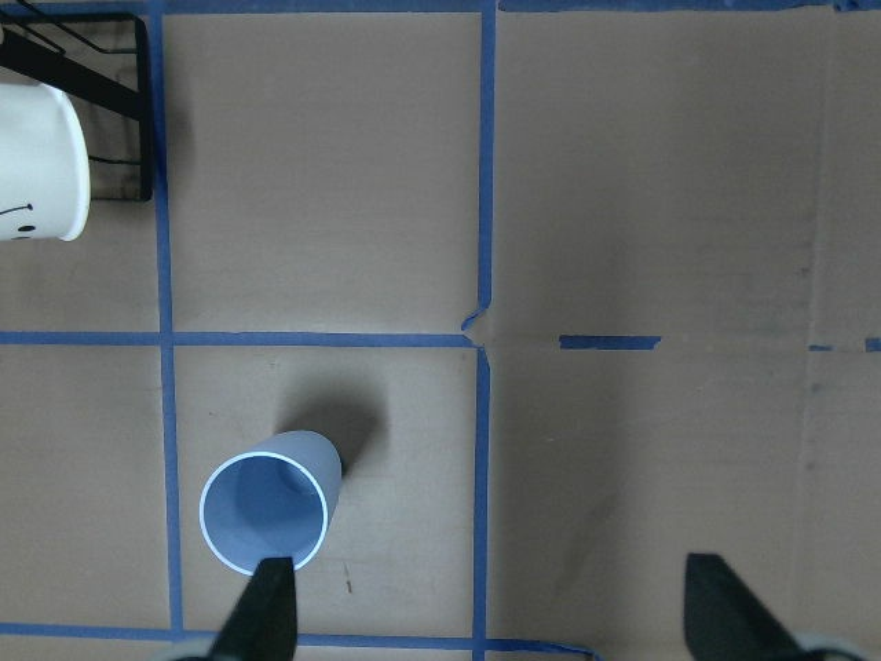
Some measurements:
**Question:** side-to-side offset of the cup at <267, 503> from fingertips
[1] 0.141m to the left
[2] 0.141m to the right
**Answer:** 1

**Question:** How far does the camera sit from the cup at <267, 503>?
[1] 0.462m
[2] 0.147m
[3] 0.260m
**Answer:** 1

